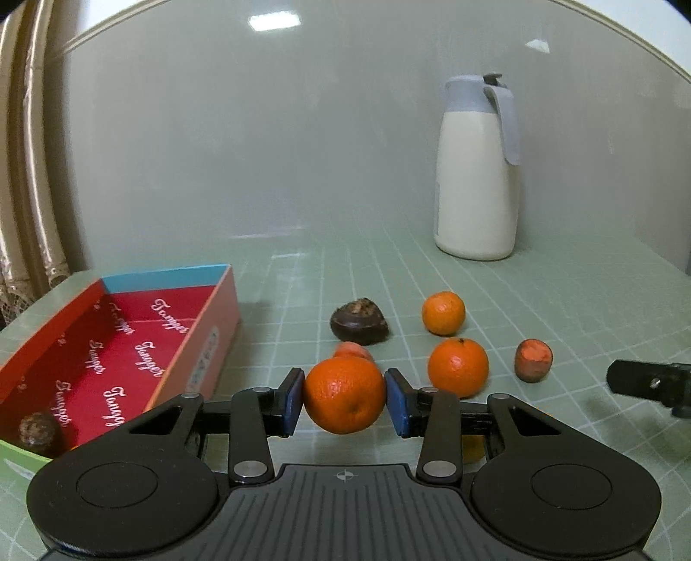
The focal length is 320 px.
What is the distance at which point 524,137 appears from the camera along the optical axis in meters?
0.459

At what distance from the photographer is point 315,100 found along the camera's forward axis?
0.445 meters

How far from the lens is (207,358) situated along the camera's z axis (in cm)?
21.1

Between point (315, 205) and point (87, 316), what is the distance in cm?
38.2

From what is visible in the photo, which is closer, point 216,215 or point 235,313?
point 235,313

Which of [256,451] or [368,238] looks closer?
[256,451]

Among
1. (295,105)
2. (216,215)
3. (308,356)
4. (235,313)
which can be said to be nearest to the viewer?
(308,356)

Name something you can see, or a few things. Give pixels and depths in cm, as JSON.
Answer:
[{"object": "dark brown fruit", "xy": [358, 322], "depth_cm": 25.8}, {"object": "grey lid", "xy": [466, 95], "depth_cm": 33.9}, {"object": "reddish cut fruit", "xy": [533, 360], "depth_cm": 19.3}, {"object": "red box", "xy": [90, 367], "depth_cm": 23.0}]

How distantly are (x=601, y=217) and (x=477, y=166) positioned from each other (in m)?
0.408

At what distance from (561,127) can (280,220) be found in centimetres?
55.8

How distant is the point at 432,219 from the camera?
0.528 metres

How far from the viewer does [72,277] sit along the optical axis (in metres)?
0.470

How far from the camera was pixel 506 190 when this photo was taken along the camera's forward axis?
14.77 inches

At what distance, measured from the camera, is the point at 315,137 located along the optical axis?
1.547ft

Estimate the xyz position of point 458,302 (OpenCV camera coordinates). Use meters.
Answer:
(0.095, 0.004, 0.258)

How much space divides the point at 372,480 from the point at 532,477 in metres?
0.034

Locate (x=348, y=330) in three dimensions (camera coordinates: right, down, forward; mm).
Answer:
(3, 26, 259)

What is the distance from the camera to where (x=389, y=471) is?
0.199 feet
